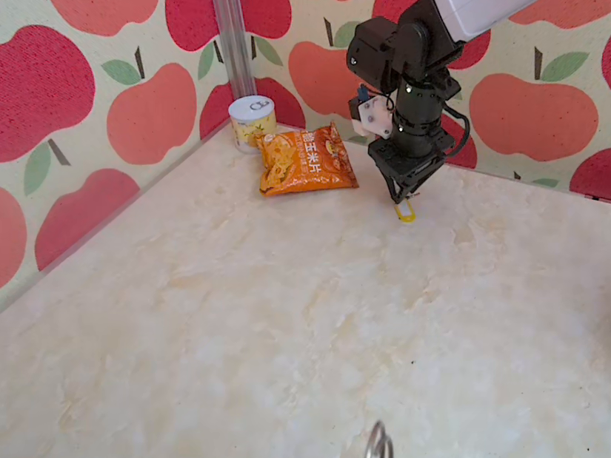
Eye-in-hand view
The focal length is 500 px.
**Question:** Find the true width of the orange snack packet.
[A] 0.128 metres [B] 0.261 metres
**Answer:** A

